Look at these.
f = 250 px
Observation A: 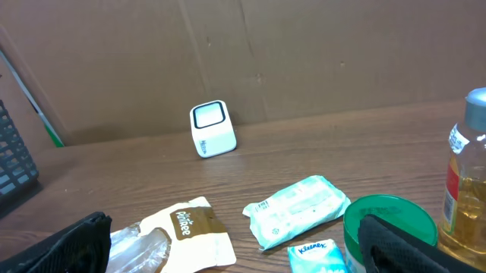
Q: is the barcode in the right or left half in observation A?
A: right
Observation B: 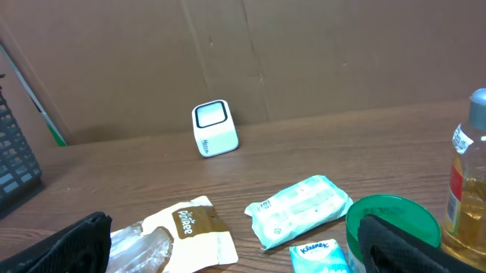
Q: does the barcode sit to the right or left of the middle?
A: right
